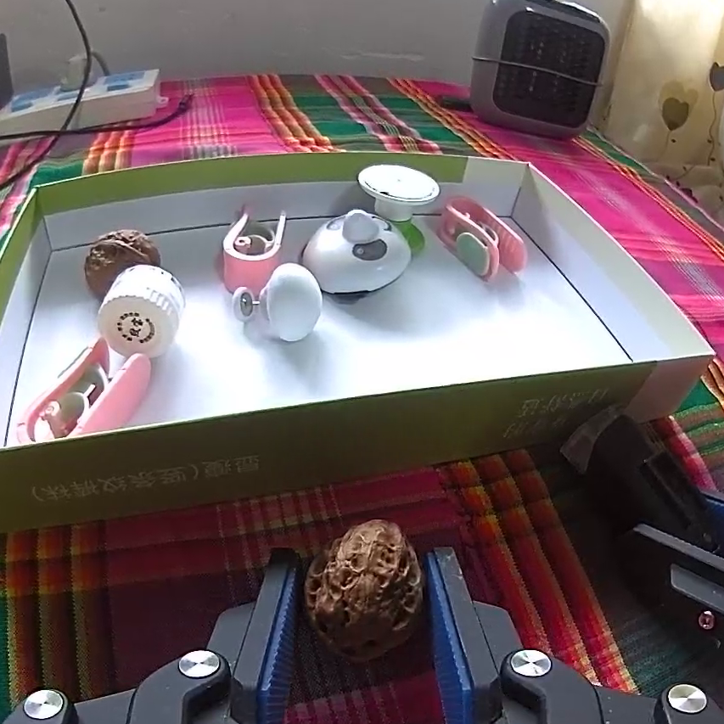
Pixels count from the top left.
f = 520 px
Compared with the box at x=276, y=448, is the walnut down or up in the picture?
down
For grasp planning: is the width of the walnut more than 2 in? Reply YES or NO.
NO
